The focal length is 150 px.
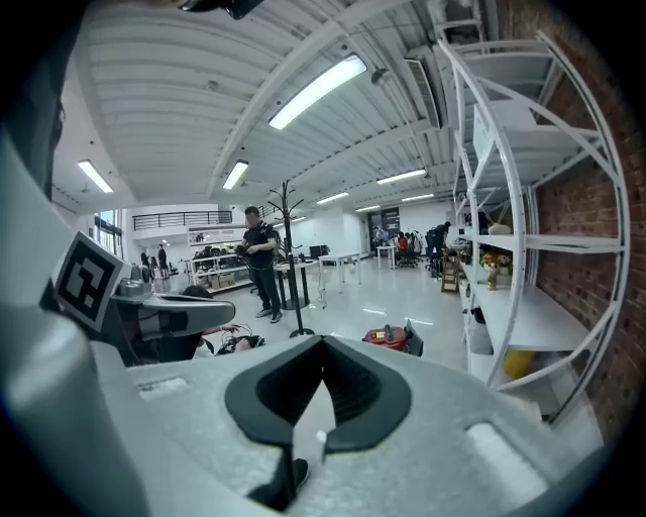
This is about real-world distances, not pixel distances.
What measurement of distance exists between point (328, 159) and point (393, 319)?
121.60 inches

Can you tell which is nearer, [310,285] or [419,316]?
[419,316]

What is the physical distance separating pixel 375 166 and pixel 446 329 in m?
3.54

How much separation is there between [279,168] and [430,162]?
3.53 metres

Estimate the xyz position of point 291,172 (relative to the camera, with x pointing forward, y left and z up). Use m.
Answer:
(3.168, 0.823, 2.010)

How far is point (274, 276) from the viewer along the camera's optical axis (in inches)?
79.51

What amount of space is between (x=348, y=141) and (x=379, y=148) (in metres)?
0.68

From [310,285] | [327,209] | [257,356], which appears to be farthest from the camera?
[327,209]

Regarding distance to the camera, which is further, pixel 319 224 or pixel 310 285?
pixel 319 224

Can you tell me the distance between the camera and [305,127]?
6.018 feet

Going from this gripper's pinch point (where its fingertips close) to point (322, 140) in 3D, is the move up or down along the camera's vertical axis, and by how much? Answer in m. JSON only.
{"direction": "up", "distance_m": 2.075}

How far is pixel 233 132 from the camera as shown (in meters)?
1.50

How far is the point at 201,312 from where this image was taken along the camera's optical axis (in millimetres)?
125

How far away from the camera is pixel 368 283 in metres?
3.37

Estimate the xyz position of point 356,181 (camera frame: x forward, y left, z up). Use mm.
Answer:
(4091, -853, 2277)

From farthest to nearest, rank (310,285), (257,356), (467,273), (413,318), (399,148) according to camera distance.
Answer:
1. (310,285)
2. (399,148)
3. (413,318)
4. (467,273)
5. (257,356)

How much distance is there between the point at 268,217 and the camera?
197.71 inches

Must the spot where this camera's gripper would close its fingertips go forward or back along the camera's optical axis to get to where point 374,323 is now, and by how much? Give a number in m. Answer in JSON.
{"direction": "forward", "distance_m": 1.596}

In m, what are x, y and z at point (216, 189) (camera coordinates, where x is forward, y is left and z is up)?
(3.083, 2.719, 1.740)

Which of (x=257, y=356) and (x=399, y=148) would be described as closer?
(x=257, y=356)

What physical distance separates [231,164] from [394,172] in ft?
12.48

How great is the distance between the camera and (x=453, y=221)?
429.2 cm

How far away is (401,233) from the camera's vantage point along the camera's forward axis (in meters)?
4.55

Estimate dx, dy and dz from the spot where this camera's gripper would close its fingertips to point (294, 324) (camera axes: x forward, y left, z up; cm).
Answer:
(176.7, 42.1, -78.4)

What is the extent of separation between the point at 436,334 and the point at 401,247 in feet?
12.04

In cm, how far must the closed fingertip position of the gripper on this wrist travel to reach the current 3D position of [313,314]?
215.3

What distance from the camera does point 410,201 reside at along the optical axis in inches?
180.85
